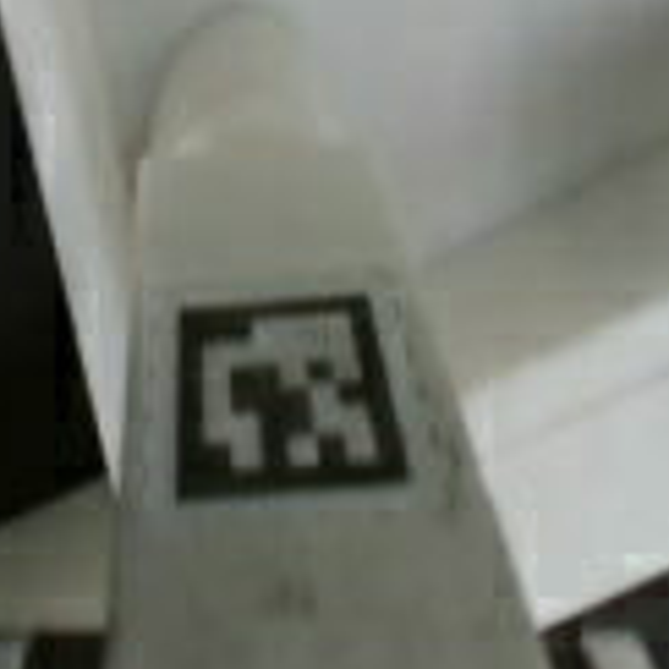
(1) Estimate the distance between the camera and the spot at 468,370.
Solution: 13.5 centimetres
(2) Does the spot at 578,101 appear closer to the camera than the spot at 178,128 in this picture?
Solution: Nope
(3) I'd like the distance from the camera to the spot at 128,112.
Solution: 13.8 centimetres
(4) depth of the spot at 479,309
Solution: 14.3 centimetres
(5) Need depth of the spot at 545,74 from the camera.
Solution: 14.8 centimetres
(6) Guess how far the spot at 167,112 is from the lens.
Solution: 13.1 centimetres
